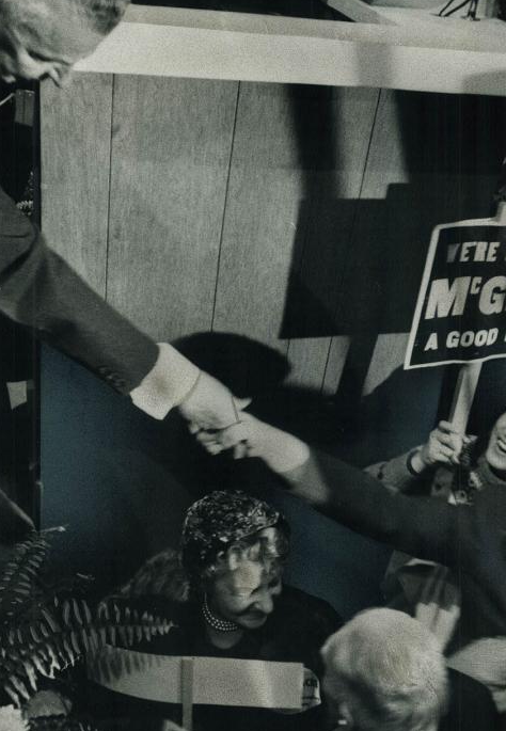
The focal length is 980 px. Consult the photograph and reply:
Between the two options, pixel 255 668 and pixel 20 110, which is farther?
pixel 255 668

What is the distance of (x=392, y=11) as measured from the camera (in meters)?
2.11

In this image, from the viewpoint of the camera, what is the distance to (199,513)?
2.28 metres

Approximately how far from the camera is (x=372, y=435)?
7.70 feet

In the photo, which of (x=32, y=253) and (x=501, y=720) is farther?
(x=501, y=720)

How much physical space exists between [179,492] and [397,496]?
535 mm

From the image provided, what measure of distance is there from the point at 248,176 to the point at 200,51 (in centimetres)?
28

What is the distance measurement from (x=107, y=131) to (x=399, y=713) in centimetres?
155

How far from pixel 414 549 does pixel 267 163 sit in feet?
3.31

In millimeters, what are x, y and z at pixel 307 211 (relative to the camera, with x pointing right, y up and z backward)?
(121, 340, -2167)

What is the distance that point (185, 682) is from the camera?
2.32m

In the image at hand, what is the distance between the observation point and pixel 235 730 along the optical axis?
2.38 m

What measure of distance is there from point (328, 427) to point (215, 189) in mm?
621

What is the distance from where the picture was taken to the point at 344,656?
7.92 feet

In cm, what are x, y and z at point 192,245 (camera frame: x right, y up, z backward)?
(-13, 26, -213)

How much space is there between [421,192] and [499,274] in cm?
28

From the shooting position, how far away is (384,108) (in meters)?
2.12

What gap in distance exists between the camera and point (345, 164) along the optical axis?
7.06 ft

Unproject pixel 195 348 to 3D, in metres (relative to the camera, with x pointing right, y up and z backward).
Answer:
(-0.13, 0.04, -2.21)

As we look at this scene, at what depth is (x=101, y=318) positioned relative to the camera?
213 centimetres

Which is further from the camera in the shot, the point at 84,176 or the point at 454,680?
the point at 454,680
